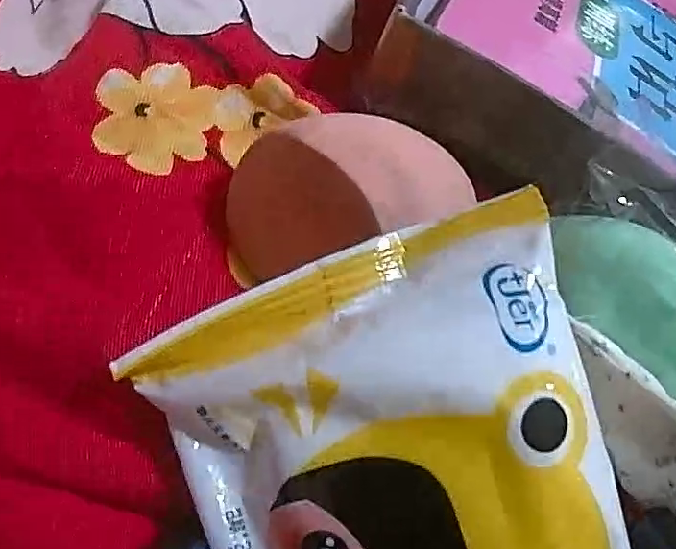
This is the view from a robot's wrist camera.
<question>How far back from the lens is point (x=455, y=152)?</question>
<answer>5.6 in</answer>
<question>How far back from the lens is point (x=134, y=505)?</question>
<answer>3.9 in</answer>
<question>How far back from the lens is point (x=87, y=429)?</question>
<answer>3.9 in</answer>
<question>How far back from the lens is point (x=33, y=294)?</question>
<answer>4.2 in</answer>
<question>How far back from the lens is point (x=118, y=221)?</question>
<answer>4.4 in</answer>
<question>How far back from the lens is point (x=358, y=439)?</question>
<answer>3.6 in</answer>
